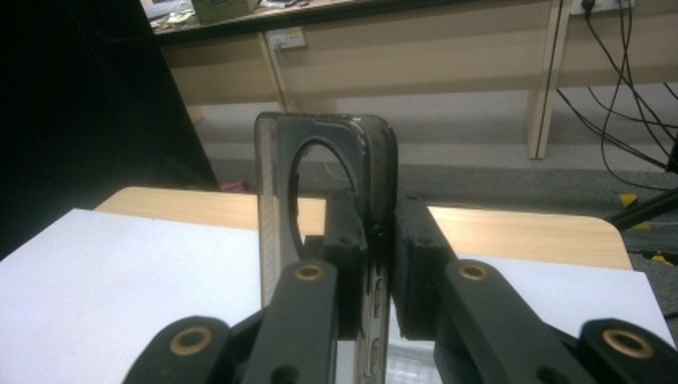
The picture puts pixel column 502, row 82 at a depth of 1.47 metres.
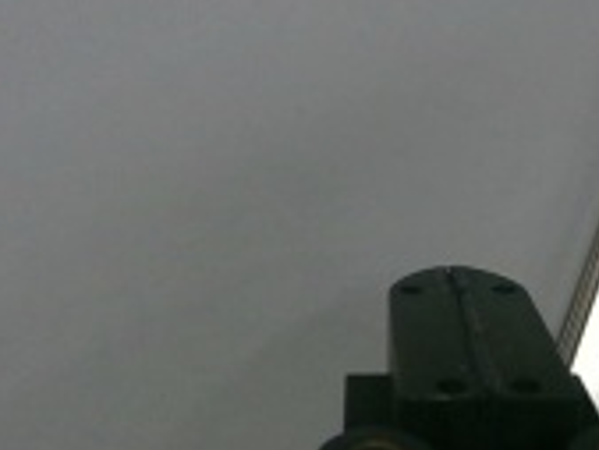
The picture puts pixel column 235, row 444 at a depth of 0.11 metres.
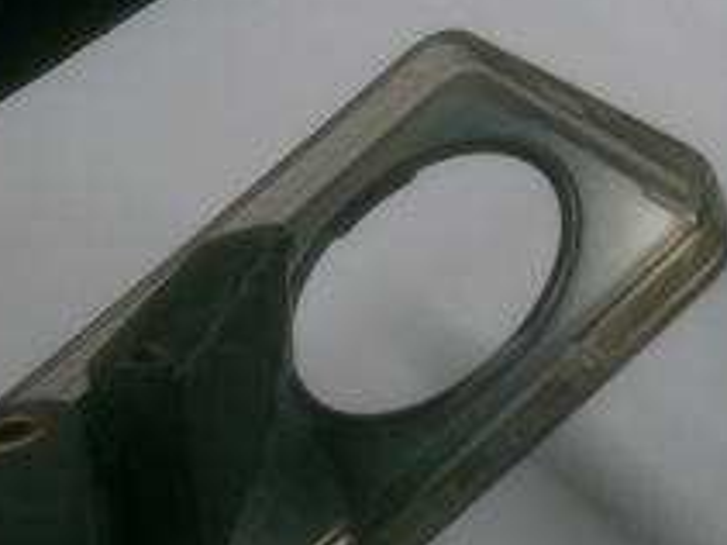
The picture puts pixel column 418, row 250 at a depth of 0.22 metres.
